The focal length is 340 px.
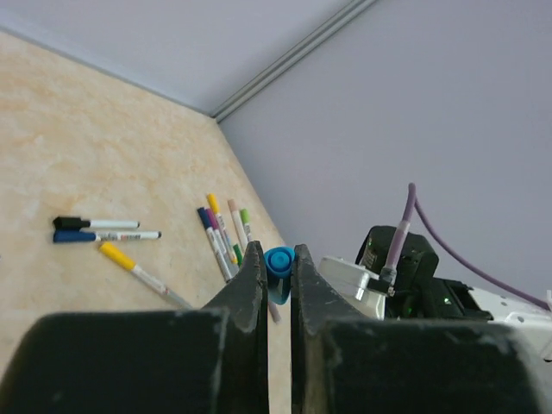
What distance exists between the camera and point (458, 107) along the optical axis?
0.748 meters

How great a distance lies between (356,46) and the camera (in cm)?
81.6

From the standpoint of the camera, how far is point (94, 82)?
20.33 inches

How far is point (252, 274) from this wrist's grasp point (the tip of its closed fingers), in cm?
4.7

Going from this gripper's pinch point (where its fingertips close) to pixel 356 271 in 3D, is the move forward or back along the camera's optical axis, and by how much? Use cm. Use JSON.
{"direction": "forward", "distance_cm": 12.0}

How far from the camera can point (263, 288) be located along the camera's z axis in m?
0.096

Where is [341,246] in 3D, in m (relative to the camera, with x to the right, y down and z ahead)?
(0.154, 0.097, 0.846)

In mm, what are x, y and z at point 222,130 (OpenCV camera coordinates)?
(-163, -214, 939)

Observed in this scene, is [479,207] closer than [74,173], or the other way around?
[74,173]

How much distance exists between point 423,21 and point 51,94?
762 mm

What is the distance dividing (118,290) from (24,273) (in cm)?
8.9

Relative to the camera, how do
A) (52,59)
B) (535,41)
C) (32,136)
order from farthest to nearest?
(535,41)
(52,59)
(32,136)

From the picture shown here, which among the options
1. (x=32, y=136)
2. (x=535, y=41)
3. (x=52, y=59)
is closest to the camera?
(x=32, y=136)

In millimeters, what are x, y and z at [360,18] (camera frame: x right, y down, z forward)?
(193, -459, 811)

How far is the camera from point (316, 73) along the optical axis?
0.850 meters

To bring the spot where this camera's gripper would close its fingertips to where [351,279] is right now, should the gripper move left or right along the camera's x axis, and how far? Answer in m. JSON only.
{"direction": "right", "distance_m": 0.056}

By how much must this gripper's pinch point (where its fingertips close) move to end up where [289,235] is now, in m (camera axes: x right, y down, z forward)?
(0.022, 0.055, 0.735)

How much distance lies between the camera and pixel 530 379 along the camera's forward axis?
1.21 inches

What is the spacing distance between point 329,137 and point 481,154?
0.343 meters

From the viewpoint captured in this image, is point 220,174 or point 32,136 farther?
point 220,174

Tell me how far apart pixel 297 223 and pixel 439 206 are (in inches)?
13.49

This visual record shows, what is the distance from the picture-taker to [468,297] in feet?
1.269

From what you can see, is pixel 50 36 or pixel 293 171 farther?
pixel 293 171

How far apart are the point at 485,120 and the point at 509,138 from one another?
0.063 m

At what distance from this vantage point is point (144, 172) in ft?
1.653

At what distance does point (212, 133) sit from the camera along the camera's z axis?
82.2cm

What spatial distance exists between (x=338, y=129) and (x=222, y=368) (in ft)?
2.769
